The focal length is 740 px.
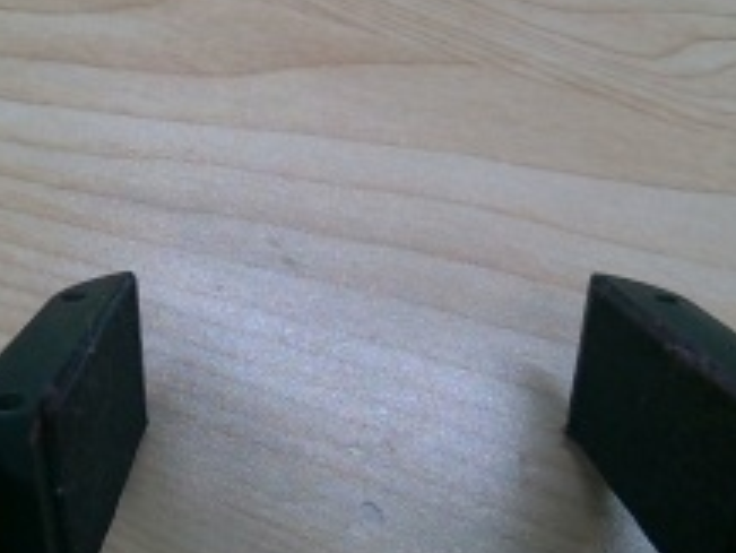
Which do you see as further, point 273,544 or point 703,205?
point 703,205

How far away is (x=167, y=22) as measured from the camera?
14.3 cm

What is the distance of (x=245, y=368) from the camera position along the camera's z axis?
107 millimetres

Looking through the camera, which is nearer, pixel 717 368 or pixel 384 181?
pixel 717 368

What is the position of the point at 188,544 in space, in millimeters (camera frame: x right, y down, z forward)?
(-24, 35, 94)

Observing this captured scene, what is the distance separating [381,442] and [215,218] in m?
0.046

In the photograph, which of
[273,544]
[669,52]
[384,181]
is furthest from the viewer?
[669,52]

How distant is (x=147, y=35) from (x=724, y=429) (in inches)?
4.69

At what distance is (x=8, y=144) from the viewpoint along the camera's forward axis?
0.125 meters

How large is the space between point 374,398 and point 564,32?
8.6 cm

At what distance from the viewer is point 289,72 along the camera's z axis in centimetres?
13.8

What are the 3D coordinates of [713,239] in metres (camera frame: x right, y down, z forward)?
(0.056, -0.006, 0.125)

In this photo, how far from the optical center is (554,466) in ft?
0.339

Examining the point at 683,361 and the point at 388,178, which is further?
the point at 388,178

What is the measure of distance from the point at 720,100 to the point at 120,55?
11.2 cm

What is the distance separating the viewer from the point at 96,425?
70 millimetres

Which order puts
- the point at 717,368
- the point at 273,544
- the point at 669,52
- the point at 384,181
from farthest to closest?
the point at 669,52 > the point at 384,181 > the point at 273,544 > the point at 717,368

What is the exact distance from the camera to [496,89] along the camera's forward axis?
13.9cm

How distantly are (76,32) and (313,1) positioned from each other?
4.7cm

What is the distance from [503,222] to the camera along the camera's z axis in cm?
12.4

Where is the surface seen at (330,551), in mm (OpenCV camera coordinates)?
(-5, 36, 95)

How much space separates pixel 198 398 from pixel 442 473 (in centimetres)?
3.6

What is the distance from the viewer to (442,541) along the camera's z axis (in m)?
0.097
